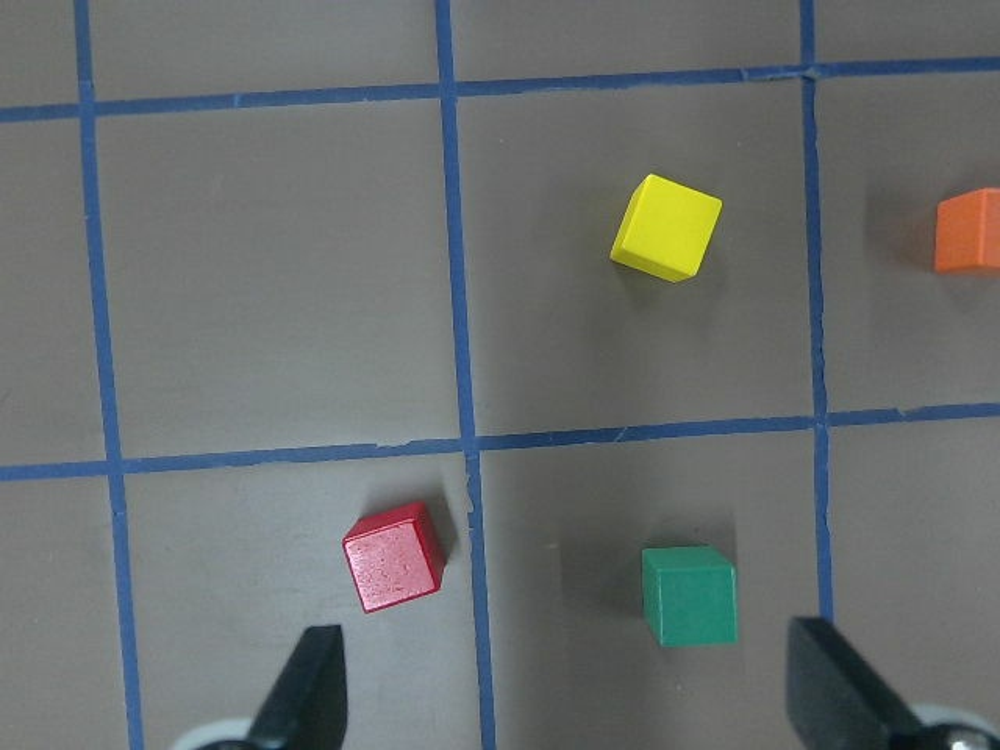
Q1. How far apart are the red block seen at x=392, y=557 and the green block seen at x=688, y=594 in real space, point to point, in centimeters? Roughly is fine. Digits only.
A1. 18

Q2. Does the green block seen at x=688, y=594 measure less than 4 cm from side to side?
A2. nope

